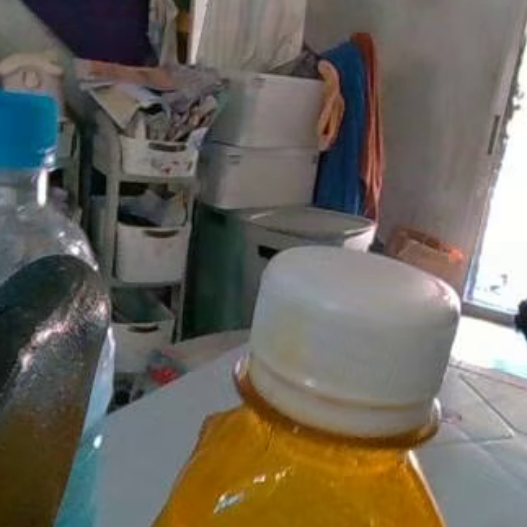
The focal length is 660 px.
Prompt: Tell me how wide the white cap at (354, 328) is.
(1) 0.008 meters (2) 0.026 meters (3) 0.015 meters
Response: 2

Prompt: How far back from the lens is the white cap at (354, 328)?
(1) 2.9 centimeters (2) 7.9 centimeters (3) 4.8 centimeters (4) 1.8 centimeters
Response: 2

